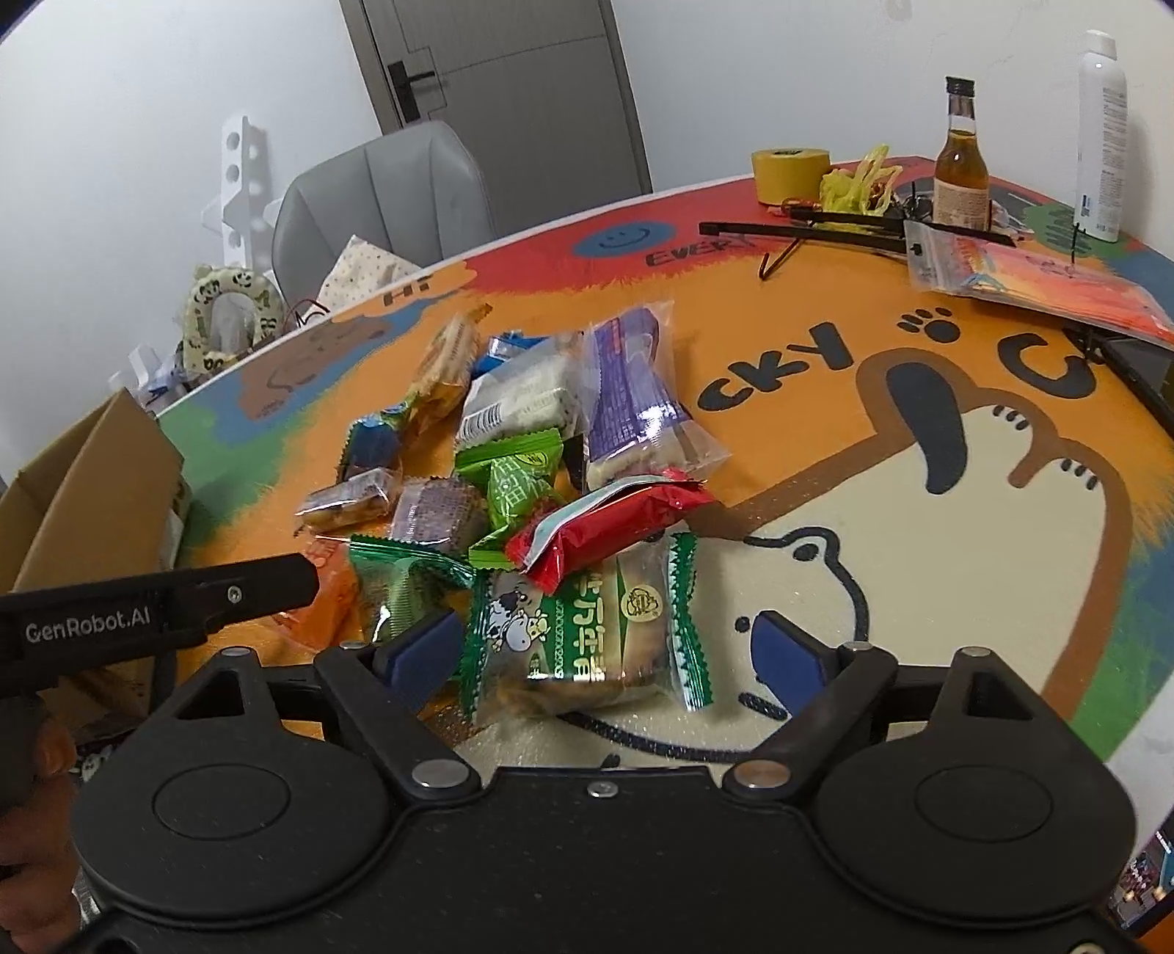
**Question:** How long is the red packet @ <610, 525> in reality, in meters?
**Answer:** 0.063 meters

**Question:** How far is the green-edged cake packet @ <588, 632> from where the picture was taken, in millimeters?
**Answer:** 165 millimeters

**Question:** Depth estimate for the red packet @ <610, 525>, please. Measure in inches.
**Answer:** 7.0 inches

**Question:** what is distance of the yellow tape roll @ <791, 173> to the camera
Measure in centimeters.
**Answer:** 44.7 centimeters

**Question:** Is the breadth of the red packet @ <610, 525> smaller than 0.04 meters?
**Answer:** yes

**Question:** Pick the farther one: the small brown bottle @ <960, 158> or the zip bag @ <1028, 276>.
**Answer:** the small brown bottle

